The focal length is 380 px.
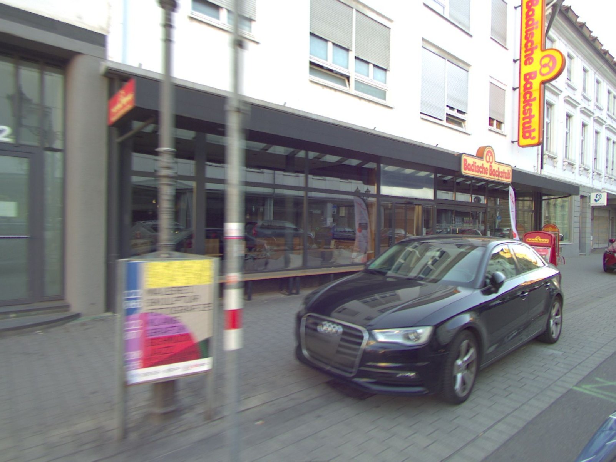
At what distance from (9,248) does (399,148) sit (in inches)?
275

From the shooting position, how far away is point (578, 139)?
65.4 feet

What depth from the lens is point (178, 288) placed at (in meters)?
6.89

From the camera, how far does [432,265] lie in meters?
5.43

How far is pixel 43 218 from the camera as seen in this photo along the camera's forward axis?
19.4ft

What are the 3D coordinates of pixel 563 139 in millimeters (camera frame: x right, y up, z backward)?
(12590, 4312, -18527)

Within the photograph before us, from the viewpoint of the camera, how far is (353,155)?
311 inches

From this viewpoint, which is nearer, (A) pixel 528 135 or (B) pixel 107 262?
(B) pixel 107 262

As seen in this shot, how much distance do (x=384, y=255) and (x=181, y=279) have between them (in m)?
3.56

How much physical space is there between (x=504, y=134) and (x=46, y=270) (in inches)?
587

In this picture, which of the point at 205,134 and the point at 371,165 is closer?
the point at 205,134

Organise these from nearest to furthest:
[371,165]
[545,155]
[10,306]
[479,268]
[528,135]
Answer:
[479,268] < [10,306] < [371,165] < [528,135] < [545,155]

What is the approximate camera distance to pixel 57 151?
6052 mm

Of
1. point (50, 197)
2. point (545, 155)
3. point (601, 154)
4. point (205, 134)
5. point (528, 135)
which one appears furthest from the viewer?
point (601, 154)

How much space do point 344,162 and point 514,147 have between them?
8341mm

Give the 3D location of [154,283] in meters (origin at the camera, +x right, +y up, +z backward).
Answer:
(-2.47, -0.81, -6.20)

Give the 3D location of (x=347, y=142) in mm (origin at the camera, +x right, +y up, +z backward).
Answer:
(737, 1565, -7002)

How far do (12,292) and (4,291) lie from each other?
0.09 meters

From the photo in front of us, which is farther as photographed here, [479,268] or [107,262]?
[107,262]

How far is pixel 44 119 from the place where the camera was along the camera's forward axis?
19.4ft

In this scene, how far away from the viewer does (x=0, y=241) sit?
566 centimetres

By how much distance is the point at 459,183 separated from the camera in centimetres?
1516

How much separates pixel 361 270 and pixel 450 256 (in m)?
2.09
